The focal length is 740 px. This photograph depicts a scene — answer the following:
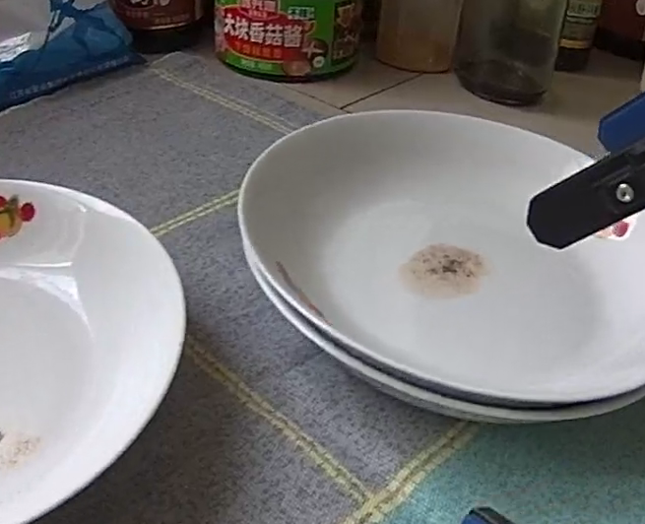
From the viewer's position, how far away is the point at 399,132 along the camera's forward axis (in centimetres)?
33.6

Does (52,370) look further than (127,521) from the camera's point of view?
Yes

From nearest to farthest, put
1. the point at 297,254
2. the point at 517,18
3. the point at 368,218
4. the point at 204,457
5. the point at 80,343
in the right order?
the point at 204,457, the point at 80,343, the point at 297,254, the point at 368,218, the point at 517,18

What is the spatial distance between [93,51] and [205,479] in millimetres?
303

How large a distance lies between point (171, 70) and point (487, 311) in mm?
275

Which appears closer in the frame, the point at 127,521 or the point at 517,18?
the point at 127,521

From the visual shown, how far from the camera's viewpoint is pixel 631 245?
294 millimetres

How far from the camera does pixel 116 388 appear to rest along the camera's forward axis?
0.226 meters

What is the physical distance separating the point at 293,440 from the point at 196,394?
0.039 m

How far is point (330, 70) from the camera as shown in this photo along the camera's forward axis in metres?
0.465

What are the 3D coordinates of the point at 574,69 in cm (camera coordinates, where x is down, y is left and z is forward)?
(-15.1, -19.7, 53.8)

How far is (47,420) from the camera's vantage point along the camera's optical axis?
226 millimetres

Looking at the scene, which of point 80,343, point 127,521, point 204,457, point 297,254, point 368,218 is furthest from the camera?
point 368,218

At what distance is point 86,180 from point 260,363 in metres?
0.148

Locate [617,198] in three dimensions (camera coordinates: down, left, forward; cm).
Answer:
(-1.9, -8.5, 20.0)

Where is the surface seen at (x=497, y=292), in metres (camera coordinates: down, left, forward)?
(0.011, -0.071, 0.293)

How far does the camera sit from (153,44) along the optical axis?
19.12 inches

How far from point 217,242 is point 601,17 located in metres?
0.431

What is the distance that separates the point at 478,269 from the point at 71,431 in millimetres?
175

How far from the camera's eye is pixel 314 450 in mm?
235

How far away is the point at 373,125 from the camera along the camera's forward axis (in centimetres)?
33.1

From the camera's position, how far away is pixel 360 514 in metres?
0.218

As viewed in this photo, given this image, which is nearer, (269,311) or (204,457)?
(204,457)
